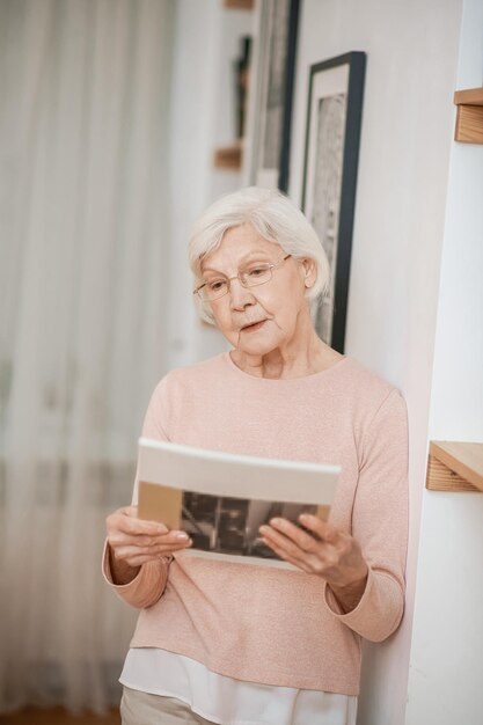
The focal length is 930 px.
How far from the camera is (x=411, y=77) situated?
1.48 m

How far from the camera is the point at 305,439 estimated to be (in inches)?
57.6

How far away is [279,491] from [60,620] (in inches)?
75.2

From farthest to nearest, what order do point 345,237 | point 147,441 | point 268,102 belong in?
point 268,102
point 345,237
point 147,441

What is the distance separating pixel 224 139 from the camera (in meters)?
3.11

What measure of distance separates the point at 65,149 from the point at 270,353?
1474mm

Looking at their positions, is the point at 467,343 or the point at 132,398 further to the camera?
the point at 132,398

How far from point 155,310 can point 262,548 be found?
169 cm

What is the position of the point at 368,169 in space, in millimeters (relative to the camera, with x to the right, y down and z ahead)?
(235, -356, 1709)

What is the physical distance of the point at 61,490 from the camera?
9.37 feet

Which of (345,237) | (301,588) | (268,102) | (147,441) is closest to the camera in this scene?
(147,441)

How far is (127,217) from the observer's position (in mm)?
2848

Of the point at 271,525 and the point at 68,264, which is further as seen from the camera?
the point at 68,264

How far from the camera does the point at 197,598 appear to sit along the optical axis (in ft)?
4.91

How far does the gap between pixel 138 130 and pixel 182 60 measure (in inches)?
11.4

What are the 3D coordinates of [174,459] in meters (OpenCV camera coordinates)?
(-0.08, 0.12, 1.16)

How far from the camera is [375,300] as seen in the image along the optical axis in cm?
164

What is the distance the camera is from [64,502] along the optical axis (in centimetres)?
285

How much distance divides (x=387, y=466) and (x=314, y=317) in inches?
25.7

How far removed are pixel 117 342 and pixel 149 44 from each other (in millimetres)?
906

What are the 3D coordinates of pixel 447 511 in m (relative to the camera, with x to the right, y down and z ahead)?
(0.29, 0.21, 1.32)

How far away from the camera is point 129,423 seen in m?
2.90

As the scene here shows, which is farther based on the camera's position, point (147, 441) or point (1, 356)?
point (1, 356)
